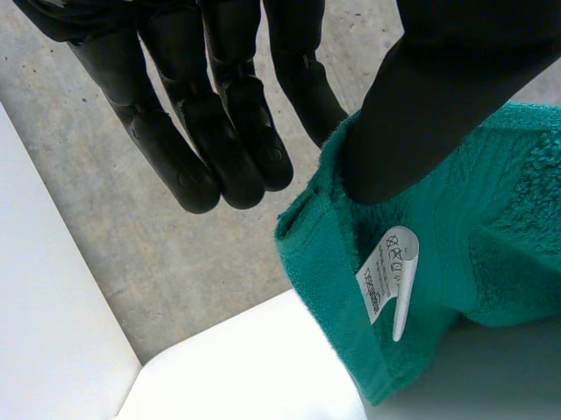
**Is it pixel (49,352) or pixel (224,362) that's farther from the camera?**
pixel (224,362)

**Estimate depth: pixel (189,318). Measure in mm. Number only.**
657

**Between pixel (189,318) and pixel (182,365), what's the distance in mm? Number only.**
108

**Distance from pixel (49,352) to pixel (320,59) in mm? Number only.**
636

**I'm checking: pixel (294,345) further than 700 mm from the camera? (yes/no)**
No

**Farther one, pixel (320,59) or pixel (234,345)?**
pixel (320,59)

